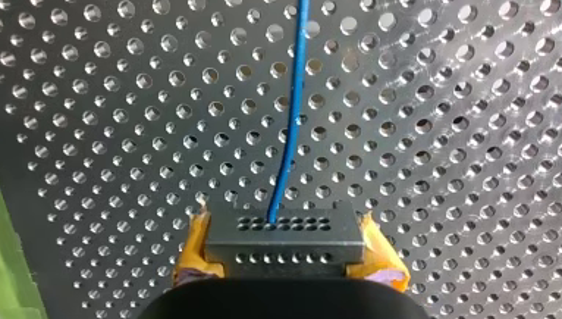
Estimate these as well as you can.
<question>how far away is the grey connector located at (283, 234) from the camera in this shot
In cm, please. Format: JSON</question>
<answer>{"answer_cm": 11.5}</answer>
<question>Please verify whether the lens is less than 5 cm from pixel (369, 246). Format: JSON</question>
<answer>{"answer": false}</answer>
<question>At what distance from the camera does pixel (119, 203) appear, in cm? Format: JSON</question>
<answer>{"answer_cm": 30.2}</answer>
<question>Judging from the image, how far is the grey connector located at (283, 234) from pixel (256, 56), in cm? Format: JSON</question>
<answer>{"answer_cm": 15.8}</answer>
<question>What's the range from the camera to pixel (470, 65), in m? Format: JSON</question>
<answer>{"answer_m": 0.241}</answer>
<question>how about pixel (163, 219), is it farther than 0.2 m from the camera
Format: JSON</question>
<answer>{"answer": true}</answer>
